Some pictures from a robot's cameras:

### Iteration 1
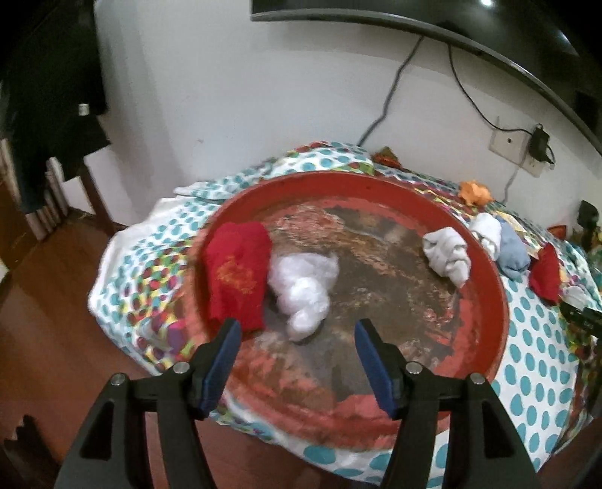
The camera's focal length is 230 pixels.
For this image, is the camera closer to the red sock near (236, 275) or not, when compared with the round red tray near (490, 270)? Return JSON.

{"estimate": true}


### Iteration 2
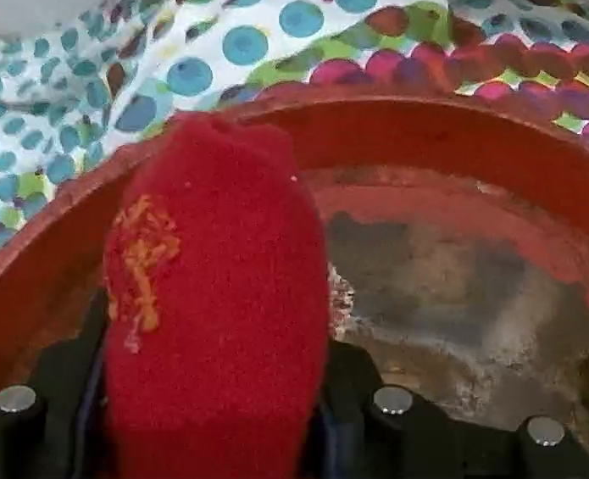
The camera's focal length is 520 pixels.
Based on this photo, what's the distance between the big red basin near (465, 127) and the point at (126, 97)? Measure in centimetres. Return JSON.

{"estimate_cm": 17.8}

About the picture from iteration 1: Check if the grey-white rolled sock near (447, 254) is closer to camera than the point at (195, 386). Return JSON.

{"estimate": false}

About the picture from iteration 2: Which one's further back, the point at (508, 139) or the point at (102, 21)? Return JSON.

{"estimate": "point at (102, 21)"}

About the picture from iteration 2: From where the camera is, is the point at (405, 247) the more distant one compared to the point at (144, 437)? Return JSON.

{"estimate": true}

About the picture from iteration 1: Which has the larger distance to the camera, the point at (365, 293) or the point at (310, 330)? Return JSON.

{"estimate": "point at (365, 293)"}

